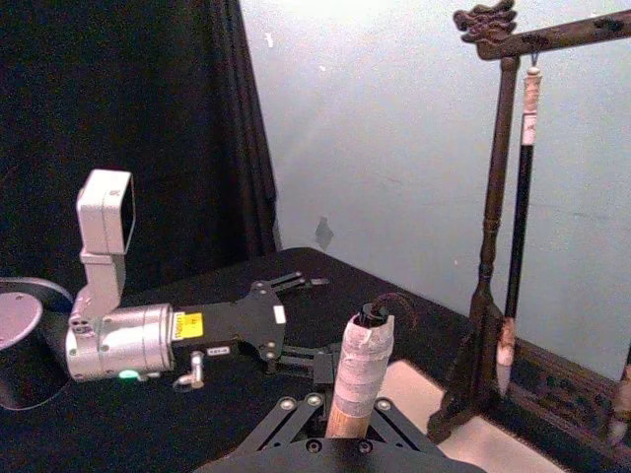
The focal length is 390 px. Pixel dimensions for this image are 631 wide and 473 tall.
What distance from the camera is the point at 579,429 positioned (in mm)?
285

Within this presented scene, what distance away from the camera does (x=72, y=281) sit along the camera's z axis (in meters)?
0.768

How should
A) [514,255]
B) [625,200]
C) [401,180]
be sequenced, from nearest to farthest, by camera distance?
[514,255]
[625,200]
[401,180]

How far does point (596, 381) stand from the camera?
0.877 ft

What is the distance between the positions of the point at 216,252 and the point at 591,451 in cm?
80.3

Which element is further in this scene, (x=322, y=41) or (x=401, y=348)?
(x=322, y=41)

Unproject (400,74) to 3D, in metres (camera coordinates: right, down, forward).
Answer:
(0.125, -0.233, 0.554)

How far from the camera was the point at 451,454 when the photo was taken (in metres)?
0.345

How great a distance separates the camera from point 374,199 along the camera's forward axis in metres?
0.672

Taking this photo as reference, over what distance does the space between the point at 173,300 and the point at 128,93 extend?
1.399ft

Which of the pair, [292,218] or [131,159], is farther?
[292,218]

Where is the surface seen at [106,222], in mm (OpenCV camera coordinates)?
(-122, -9, 228)

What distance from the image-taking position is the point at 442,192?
1.799 feet

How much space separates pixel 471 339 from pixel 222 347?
0.218m

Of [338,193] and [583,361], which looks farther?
[338,193]

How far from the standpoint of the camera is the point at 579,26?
228 mm

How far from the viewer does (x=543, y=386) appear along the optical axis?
0.308m

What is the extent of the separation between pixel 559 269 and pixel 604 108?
0.571ft

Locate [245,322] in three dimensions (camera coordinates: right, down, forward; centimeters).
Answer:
(-5.9, 7.5, 33.7)

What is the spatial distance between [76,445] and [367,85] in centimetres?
60.3

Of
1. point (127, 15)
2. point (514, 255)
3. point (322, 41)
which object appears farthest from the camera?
point (127, 15)

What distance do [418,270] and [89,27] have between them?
741 mm

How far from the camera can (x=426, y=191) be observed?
0.572m
